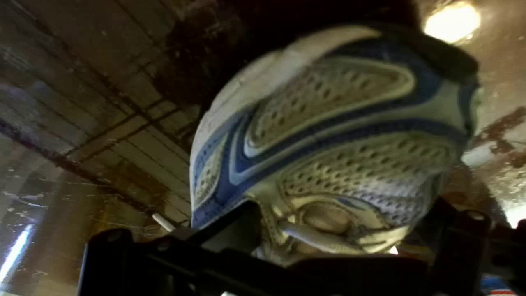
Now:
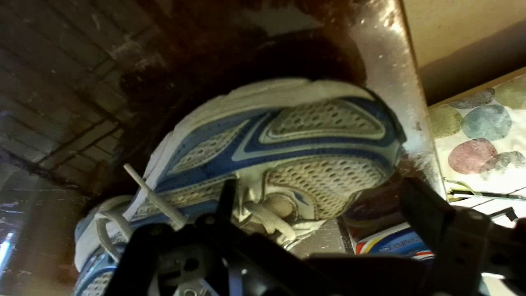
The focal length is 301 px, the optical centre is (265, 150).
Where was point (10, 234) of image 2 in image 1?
[29, 230]
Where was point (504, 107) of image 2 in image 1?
out of view
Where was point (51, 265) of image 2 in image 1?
[68, 267]
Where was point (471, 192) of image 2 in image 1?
hidden
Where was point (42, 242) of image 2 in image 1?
[63, 242]
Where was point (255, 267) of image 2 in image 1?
on the gripper
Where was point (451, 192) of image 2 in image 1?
hidden
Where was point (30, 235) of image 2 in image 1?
[50, 233]
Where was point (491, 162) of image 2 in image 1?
out of view
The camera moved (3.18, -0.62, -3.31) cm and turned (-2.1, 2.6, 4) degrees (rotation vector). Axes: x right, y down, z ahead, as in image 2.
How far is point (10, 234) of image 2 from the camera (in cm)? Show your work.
Match in image 1: (29, 230)
Lens distortion: small
With the camera's turn undone = (29, 230) rotated by (2.1, -2.6, -4) degrees = (15, 238)
Disparity in x = 15 - 10 = 5 px, too small to triangulate
Estimated depth ~ 26.2 cm
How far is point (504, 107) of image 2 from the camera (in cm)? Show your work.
Match in image 1: out of view, so can't triangulate
Estimated depth ~ 94.9 cm
